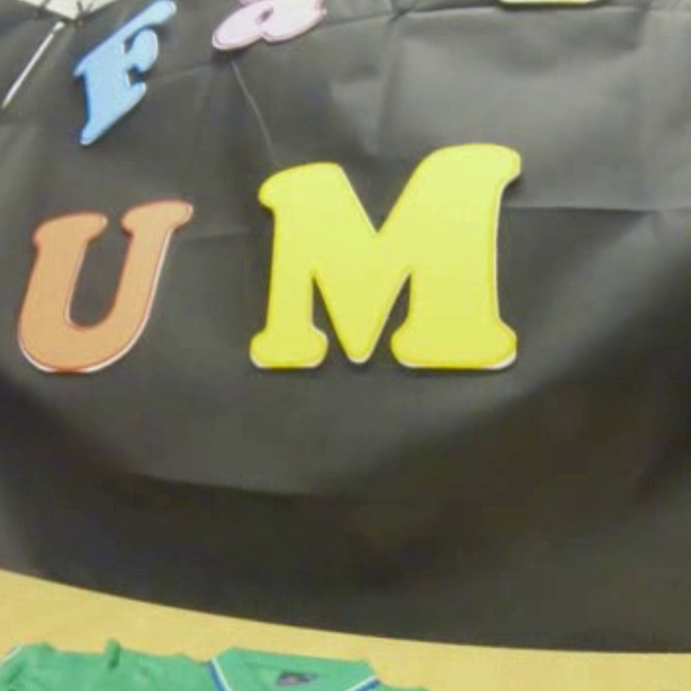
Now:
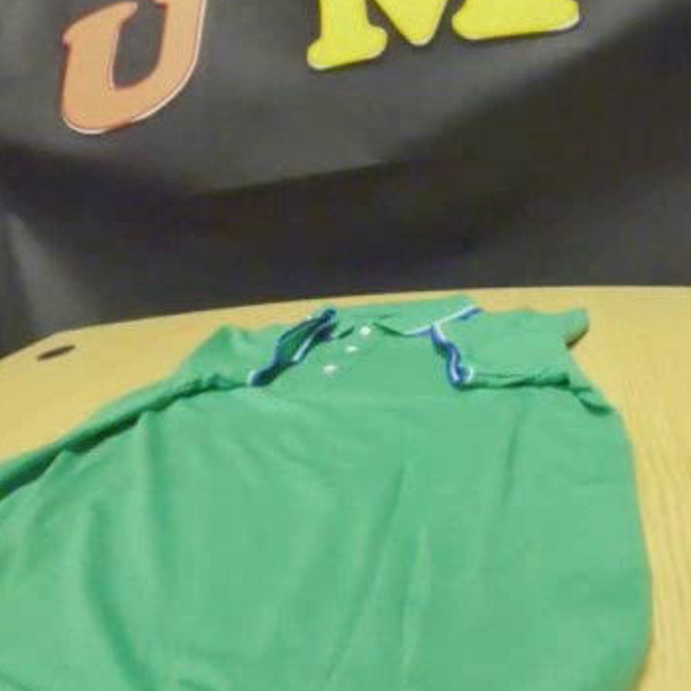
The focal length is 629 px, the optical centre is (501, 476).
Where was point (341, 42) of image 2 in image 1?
[283, 340]
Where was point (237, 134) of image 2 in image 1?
[173, 418]
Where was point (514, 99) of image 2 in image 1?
[440, 444]
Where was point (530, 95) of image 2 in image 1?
[456, 442]
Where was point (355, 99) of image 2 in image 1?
[288, 411]
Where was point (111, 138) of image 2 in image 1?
[58, 381]
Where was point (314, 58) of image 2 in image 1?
[255, 351]
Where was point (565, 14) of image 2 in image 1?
[503, 350]
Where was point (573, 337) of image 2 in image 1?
out of view
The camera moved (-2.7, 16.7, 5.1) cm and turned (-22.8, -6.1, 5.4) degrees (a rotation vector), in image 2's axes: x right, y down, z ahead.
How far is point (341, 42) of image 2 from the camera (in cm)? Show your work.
In image 1: (283, 340)
Lens distortion: too large to triangulate
Estimated depth ≈ 57.2 cm
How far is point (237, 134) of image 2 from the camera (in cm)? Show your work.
In image 1: (173, 418)
Lens distortion: too large to triangulate
Estimated depth ≈ 64.9 cm
